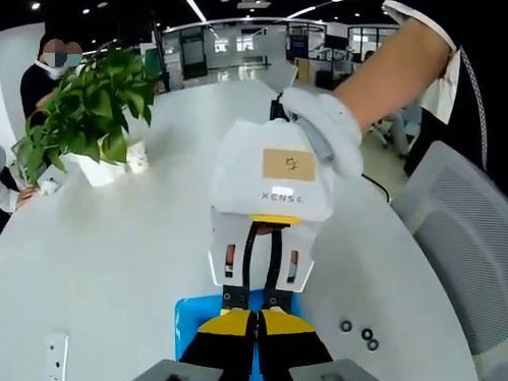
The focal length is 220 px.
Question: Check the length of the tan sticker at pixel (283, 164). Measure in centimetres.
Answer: 2.6 cm.

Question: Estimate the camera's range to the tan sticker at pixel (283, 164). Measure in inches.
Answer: 4.0 in.

